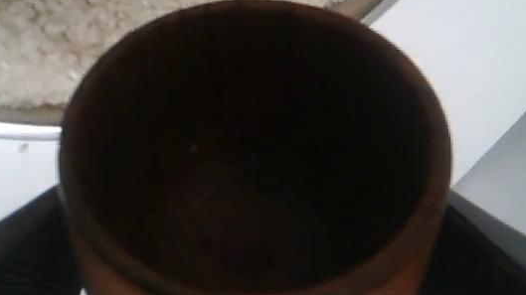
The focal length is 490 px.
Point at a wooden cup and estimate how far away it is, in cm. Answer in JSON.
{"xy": [254, 132], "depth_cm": 13.0}
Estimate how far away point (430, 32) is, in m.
0.273
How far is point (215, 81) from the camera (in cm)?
11.9
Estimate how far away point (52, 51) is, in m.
0.143
